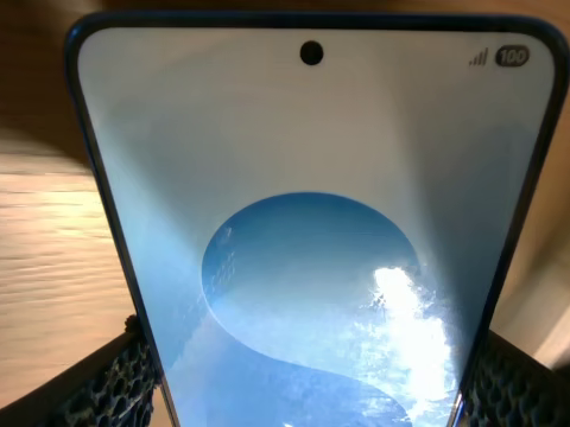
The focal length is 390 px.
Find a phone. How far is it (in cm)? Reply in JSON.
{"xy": [317, 144], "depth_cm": 5.8}
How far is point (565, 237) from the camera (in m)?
0.285
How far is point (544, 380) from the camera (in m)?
0.067
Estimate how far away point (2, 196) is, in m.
0.095
